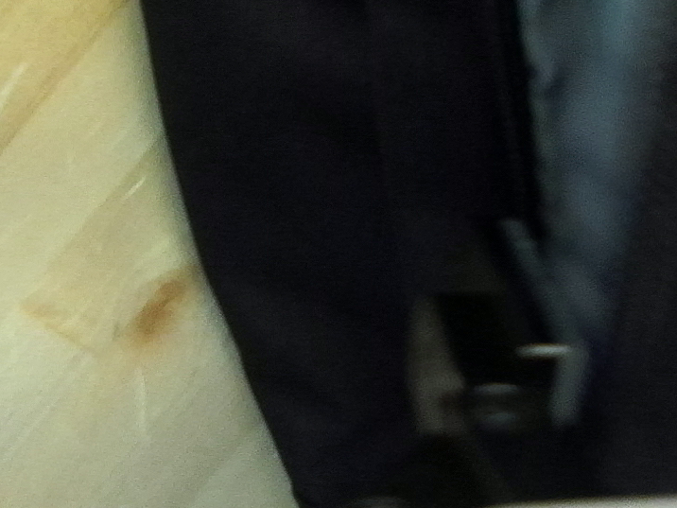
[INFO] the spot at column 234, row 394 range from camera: 11 inches
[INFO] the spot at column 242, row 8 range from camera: 8 inches
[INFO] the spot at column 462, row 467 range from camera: 4 inches
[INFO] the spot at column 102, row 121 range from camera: 9 inches
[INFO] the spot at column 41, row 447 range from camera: 10 inches
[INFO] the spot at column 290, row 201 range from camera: 9 inches
